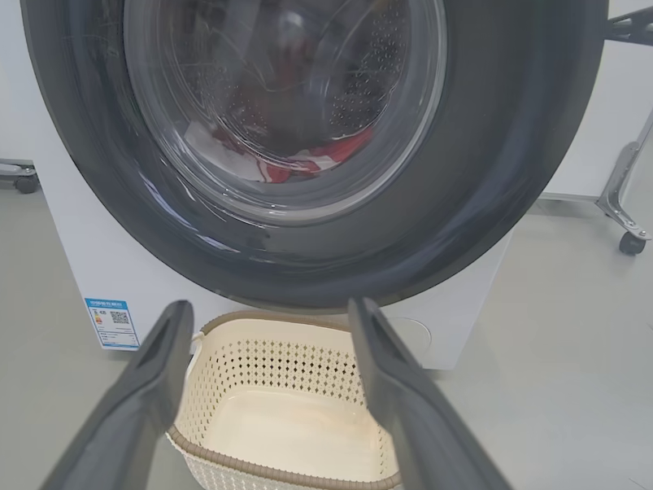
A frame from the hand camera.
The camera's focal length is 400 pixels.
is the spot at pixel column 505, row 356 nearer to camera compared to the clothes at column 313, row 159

nope

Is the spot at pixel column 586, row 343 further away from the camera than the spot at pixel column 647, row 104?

nope

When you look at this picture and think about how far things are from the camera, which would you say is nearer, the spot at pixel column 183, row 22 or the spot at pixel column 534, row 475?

the spot at pixel column 183, row 22

